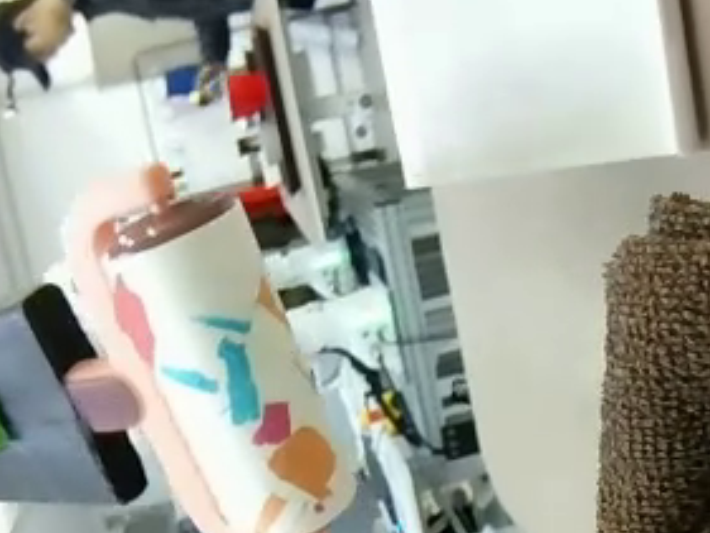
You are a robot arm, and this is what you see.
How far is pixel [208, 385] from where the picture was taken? Pixel [208, 385] sits about 0.241 m away.
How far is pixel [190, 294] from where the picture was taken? Pixel [190, 294] sits about 0.235 m away.
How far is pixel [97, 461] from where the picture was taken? Pixel [97, 461] sits about 0.295 m away.
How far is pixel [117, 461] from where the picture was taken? Pixel [117, 461] sits about 0.299 m away.
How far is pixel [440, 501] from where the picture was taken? Pixel [440, 501] sits about 2.386 m away.
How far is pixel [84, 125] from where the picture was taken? Pixel [84, 125] sits about 5.542 m away.
